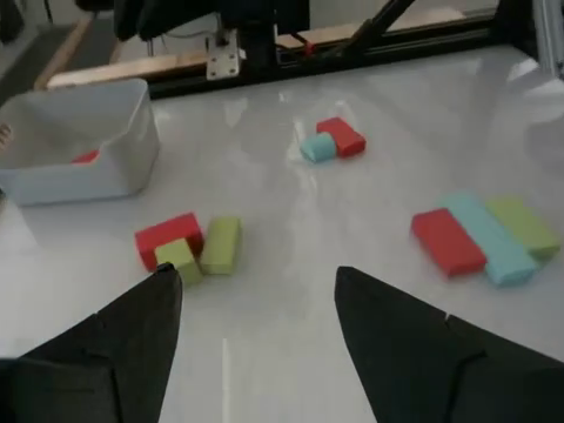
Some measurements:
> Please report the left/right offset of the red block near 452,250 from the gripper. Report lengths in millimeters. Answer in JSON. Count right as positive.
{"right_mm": 177}
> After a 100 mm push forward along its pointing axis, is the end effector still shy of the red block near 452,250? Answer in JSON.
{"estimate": true}
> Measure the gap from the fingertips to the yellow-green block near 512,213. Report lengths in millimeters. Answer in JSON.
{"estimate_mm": 322}
